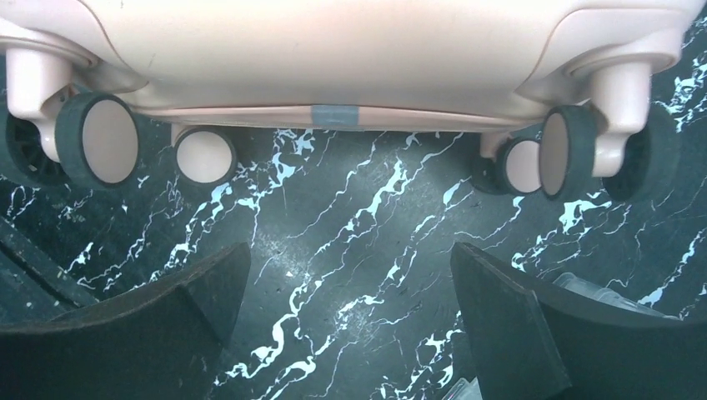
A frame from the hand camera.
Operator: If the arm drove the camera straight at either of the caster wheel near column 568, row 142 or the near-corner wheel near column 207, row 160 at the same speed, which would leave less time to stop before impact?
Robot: The caster wheel.
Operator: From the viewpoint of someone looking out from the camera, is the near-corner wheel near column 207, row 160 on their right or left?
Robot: Left.
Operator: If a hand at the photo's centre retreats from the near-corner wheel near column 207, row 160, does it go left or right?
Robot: Right.
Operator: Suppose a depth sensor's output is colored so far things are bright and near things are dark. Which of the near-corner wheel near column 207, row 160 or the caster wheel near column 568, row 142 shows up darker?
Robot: The caster wheel.
